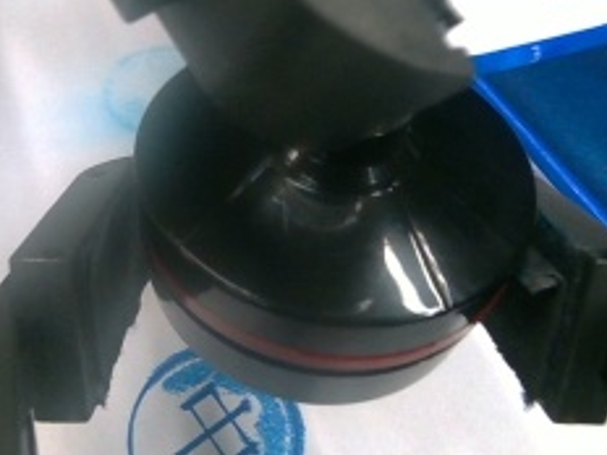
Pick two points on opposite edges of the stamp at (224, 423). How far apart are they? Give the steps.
Real size ~ 4.1 cm
Opposite edges: (129, 423), (302, 423)
Size in pixels = 302 - 129 = 173 px
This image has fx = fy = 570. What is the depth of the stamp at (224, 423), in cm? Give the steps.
Distance = focal length * real size / size in pixels = 570 * 4.1 / 173 = 13.5 cm
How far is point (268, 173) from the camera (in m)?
0.078
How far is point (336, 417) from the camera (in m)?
0.138
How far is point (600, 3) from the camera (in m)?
0.262
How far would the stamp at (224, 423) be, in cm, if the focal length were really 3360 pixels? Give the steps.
Distance = focal length * real size / size in pixels = 3360 * 4.1 / 173 = 79.6 cm
